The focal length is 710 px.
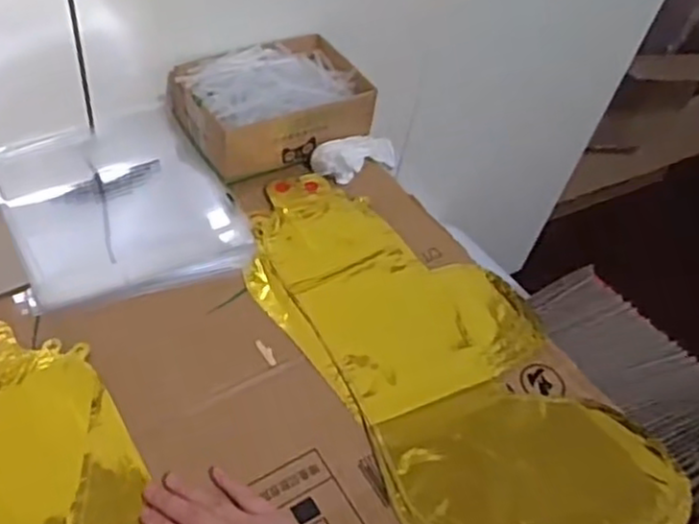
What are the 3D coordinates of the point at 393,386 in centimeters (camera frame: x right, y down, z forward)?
(3.5, 10.5, 60.7)

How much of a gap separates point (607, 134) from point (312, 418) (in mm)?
1585

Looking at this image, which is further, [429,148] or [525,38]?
[429,148]

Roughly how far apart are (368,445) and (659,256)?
1713 mm

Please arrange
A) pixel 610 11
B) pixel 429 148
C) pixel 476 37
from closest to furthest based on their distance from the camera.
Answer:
pixel 610 11
pixel 476 37
pixel 429 148

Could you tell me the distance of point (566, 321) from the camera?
1.084 m

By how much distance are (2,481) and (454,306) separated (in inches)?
16.22

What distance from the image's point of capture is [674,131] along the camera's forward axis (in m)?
1.930

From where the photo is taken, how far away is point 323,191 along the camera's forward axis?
0.738m

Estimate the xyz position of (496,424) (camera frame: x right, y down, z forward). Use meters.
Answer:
(0.119, 0.133, 0.599)

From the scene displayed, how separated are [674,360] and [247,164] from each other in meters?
0.673

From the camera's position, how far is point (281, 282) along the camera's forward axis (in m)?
0.660

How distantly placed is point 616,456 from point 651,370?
472 mm

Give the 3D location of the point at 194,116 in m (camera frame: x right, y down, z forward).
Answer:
(-0.162, -0.152, 0.726)

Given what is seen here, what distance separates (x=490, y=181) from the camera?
5.169 feet

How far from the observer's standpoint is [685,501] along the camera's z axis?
600 millimetres

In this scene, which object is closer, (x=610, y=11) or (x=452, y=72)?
(x=610, y=11)

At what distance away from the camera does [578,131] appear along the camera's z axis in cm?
144.9

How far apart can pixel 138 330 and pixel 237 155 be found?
204 mm

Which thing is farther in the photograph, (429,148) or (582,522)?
(429,148)

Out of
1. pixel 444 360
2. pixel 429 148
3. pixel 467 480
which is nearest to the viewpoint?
pixel 467 480

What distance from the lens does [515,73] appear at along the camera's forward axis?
1421 millimetres

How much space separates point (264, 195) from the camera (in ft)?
2.409
